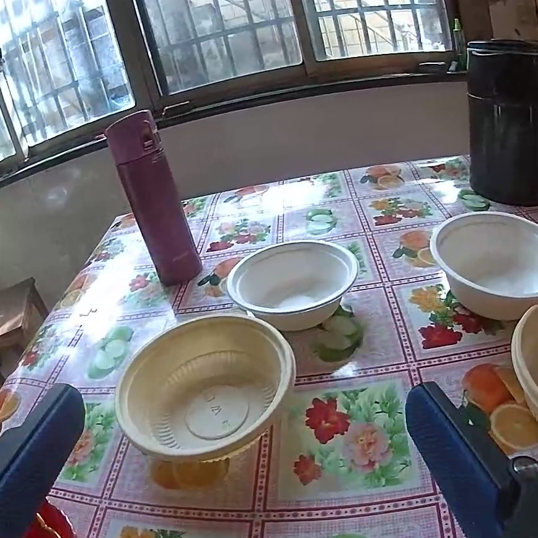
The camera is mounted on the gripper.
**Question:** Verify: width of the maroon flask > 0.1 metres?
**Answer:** No.

